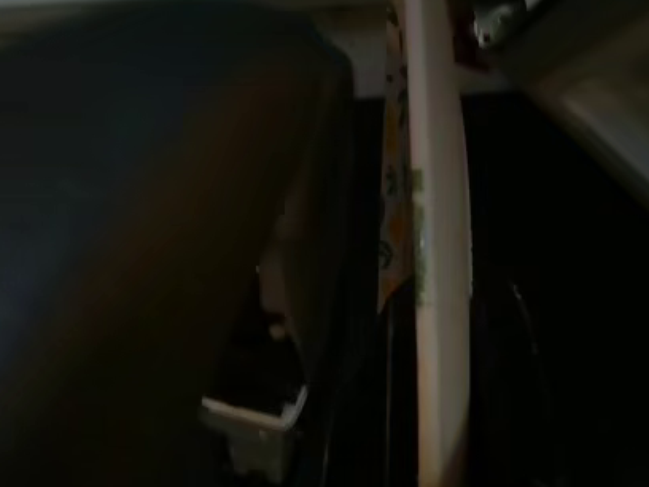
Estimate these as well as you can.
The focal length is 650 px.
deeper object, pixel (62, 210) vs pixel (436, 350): pixel (62, 210)
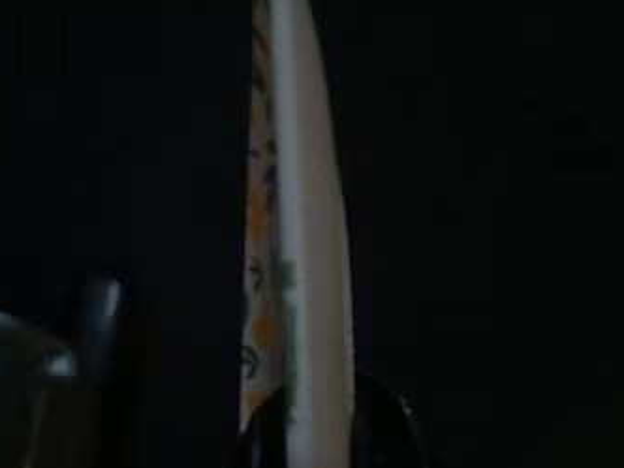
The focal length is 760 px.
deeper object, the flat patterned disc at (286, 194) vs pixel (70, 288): pixel (70, 288)
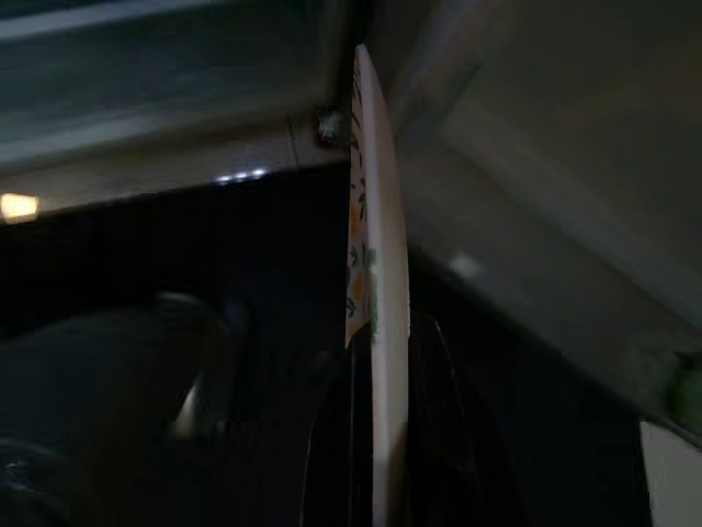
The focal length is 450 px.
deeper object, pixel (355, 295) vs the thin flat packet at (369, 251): pixel (355, 295)
